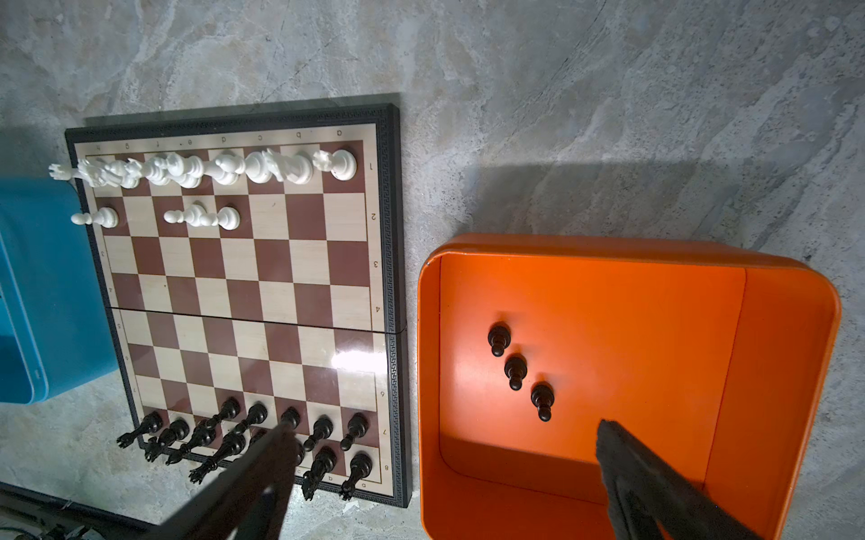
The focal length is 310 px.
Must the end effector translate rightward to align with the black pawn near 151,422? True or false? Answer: false
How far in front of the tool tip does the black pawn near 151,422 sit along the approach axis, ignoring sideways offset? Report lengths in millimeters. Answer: 137 millimeters
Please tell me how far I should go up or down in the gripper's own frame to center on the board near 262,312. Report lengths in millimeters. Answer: down: 52 millimeters
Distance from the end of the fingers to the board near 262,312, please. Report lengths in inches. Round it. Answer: 8 inches
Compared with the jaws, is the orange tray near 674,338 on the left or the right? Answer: right
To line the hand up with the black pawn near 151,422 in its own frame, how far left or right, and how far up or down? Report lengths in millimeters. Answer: left: 276 millimeters; down: 167 millimeters
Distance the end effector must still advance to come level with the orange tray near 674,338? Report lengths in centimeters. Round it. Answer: 9 centimeters
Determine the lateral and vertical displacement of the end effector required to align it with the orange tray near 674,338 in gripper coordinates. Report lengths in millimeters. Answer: right: 146 millimeters; down: 37 millimeters
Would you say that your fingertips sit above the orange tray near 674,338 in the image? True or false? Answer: false
